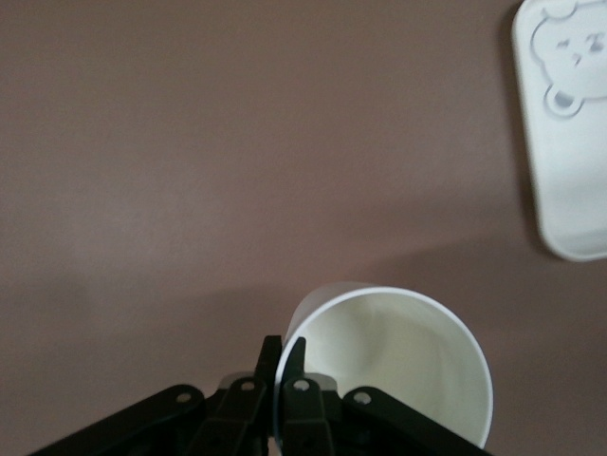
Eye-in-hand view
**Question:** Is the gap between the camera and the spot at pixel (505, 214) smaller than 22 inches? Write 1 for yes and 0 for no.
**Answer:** 1

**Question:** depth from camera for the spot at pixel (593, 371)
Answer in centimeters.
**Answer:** 31.4 centimeters

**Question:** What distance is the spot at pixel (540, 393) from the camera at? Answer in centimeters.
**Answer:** 31.6 centimeters

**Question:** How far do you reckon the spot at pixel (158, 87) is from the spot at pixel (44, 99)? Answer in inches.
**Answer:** 3.9 inches

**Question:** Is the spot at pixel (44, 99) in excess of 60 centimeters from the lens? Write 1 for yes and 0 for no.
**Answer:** 0

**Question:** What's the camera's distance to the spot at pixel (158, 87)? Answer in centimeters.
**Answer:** 30.8 centimeters

